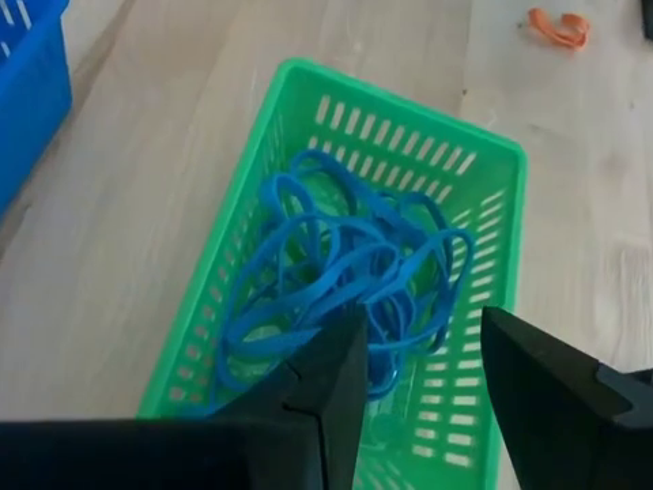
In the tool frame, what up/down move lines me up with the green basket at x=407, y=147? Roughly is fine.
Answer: Up by 3 centimeters.
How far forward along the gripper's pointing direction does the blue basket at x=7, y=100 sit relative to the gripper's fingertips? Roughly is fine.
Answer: About 6 centimeters.
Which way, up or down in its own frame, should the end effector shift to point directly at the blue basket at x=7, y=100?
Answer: Up.
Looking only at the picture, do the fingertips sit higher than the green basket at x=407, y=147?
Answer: No.
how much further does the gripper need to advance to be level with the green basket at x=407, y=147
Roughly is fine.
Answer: About 11 centimeters.
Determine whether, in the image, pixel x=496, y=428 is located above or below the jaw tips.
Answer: Below.
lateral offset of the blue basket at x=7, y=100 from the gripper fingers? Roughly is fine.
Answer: Left by 13 centimeters.
